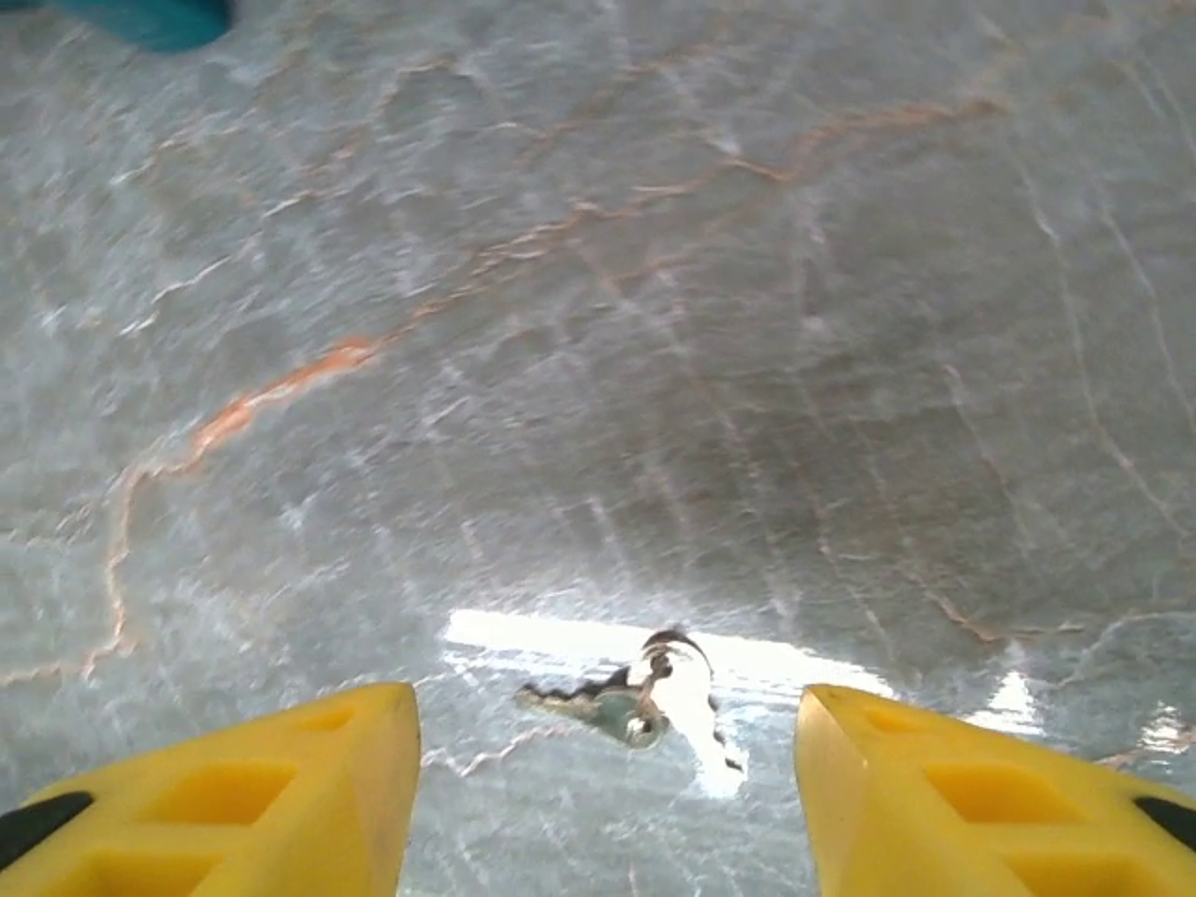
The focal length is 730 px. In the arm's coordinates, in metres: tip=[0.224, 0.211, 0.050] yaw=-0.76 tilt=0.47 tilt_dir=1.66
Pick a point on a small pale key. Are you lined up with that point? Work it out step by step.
Small pale key: pixel (636, 707)
Where the gripper would land: (684, 613)
Gap right in the image ≈ -0.008 m
Gap up in the image ≈ -0.019 m
Image right, in the arm's axes = (cos(yaw), sin(yaw)) = (cos(-0.76), sin(-0.76)) = (0.725, -0.689)
Image up, in the arm's axes = (-sin(yaw), cos(yaw)) = (0.689, 0.725)
Move = gap right × image right + gap up × image up = -0.008 × (0.725, -0.689) + (-0.019) × (0.689, 0.725) = (-0.019, -0.008) m
Goal = tip + move = (0.224, 0.211) + (-0.019, -0.008) = (0.205, 0.203) m
Length of the move = √((-0.019)² + (-0.008)²) = 0.021 m
Lined up (within 0.02 m)? 0.021 ≥ 0.02, so no
